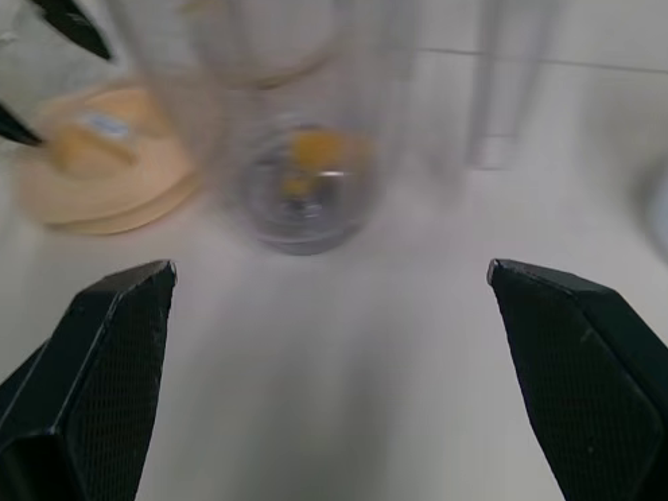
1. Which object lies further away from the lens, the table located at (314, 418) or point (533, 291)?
table located at (314, 418)
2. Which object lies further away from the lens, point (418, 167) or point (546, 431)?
point (418, 167)
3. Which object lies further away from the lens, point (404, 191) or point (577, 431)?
point (404, 191)
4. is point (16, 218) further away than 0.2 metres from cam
yes
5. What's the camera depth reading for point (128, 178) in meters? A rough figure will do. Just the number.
0.31
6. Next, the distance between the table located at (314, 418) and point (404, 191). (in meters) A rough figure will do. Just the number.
0.13
